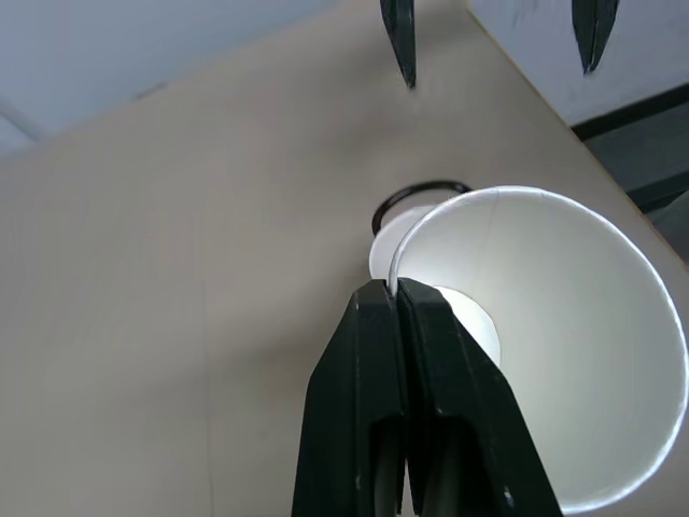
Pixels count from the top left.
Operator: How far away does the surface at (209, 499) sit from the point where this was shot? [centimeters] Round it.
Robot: 34 centimeters.
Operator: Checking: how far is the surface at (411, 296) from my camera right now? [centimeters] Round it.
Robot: 8 centimeters.
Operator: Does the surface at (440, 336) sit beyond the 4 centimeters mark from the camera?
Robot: Yes.
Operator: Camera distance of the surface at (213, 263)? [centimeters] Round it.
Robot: 44 centimeters.
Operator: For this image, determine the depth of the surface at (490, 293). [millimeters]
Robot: 148 millimeters.
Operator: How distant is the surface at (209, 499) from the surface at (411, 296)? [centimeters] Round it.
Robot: 34 centimeters.
